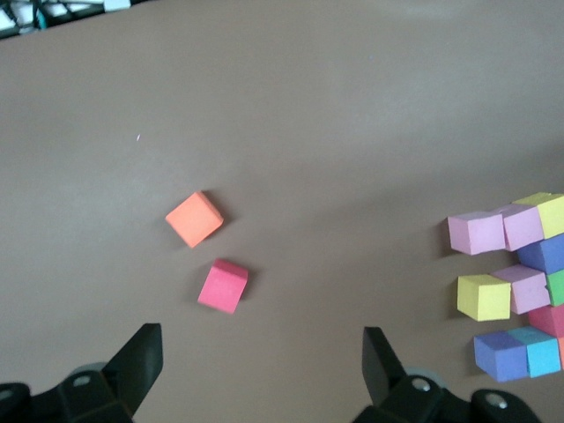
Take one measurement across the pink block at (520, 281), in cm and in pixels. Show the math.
Actual size ~ 8.0 cm
Edges: (515, 265), (530, 309)
Size in the image = sqrt((530 - 515)**2 + (309 - 265)**2) = 46 px
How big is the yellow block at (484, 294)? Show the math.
Actual size ~ 8.4 cm
Edges: (484, 274), (484, 320)
Size in the image = 320 - 274 = 46 px
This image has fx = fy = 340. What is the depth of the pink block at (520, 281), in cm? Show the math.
Depth = focal length * actual size / size in the image = 340 * 8.0 / 46 = 59.1 cm
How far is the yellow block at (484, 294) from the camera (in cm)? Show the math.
Depth = focal length * actual size / size in the image = 340 * 8.4 / 46 = 62.1 cm
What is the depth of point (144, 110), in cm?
54.9
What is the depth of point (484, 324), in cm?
65.3
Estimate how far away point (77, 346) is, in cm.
57.9
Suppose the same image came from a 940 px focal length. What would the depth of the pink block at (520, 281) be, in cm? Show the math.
Depth = focal length * actual size / size in the image = 940 * 8.0 / 46 = 163.5 cm
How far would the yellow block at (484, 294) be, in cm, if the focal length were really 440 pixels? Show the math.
Depth = focal length * actual size / size in the image = 440 * 8.4 / 46 = 80.3 cm
